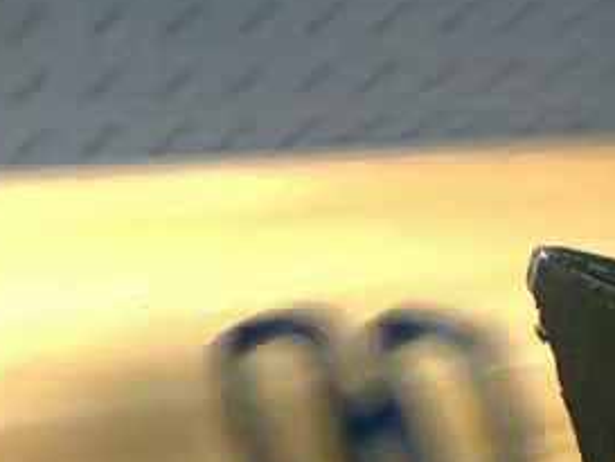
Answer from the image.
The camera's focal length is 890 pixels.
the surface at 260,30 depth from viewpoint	12.8 in
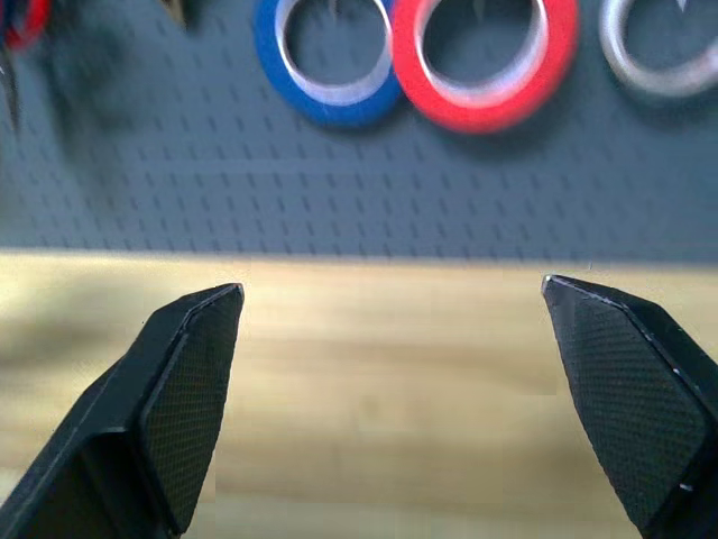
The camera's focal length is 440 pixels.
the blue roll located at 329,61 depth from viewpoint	13.2 in
